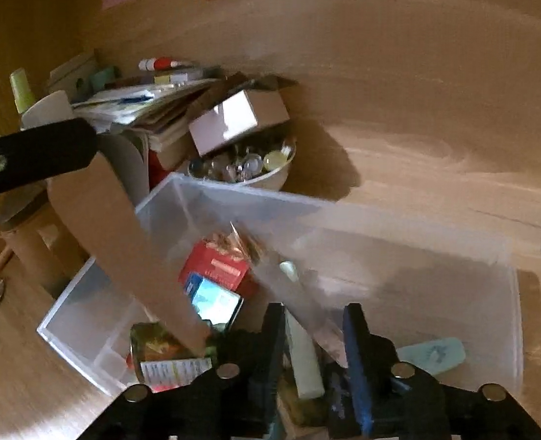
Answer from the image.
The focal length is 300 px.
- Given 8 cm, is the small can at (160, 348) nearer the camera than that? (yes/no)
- no
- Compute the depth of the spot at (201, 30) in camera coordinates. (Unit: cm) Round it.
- roughly 28 cm
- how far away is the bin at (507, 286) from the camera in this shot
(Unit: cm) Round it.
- roughly 13 cm
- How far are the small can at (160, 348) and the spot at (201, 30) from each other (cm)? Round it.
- roughly 31 cm
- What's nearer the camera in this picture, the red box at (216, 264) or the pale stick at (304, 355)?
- the pale stick
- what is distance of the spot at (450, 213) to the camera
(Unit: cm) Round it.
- roughly 28 cm
